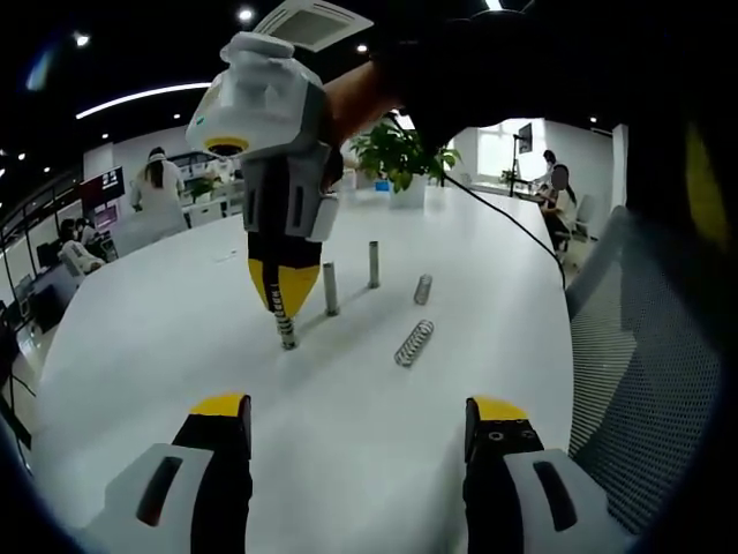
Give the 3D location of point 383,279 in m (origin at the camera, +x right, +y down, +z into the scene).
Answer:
(0.027, -0.009, 0.330)

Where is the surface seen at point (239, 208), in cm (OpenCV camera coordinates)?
(-154.1, -96.8, 262.9)

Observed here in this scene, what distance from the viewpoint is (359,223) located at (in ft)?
2.11

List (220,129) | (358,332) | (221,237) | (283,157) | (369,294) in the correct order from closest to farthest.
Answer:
1. (220,129)
2. (283,157)
3. (358,332)
4. (369,294)
5. (221,237)

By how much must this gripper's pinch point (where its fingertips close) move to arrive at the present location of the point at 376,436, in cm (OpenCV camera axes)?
(0.4, 3.6, 1.7)

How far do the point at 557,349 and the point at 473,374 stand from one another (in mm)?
107

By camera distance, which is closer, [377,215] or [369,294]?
[369,294]

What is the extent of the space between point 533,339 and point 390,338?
0.489 feet

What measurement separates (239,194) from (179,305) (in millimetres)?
2884

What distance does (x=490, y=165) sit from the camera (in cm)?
410.0

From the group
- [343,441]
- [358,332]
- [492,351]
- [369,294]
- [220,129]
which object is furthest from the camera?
[369,294]

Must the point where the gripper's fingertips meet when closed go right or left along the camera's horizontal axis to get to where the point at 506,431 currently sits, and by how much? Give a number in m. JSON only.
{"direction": "right", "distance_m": 0.058}

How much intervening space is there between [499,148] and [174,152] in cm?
673.5

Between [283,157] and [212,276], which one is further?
[212,276]

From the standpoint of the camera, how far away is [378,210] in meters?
0.81

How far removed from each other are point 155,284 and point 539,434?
59.0cm

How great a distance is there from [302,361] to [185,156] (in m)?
5.68

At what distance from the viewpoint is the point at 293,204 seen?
15.4cm

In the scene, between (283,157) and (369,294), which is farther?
(369,294)

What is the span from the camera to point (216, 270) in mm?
389

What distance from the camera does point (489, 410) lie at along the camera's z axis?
97 mm

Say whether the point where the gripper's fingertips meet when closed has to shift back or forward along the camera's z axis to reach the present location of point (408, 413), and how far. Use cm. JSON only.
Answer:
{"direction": "forward", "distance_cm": 3.1}

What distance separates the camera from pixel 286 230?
0.526 ft

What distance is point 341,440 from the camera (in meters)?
0.13

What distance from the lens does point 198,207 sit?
87.91 inches

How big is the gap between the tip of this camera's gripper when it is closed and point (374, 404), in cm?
4.7

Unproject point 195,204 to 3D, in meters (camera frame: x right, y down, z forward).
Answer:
(-2.198, -1.066, 2.500)
